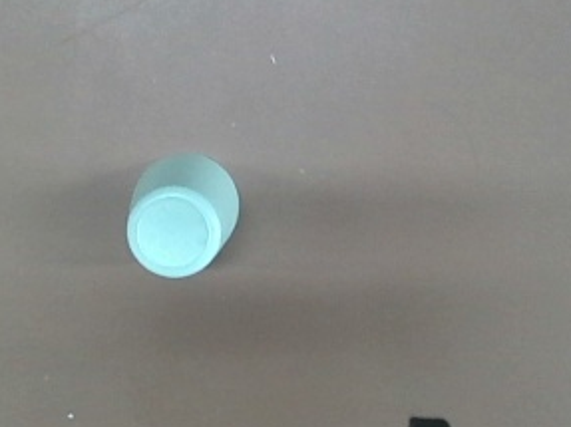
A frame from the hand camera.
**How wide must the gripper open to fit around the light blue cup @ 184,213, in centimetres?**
about 6.4 centimetres

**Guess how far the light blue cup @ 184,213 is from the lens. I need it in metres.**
about 0.459 metres

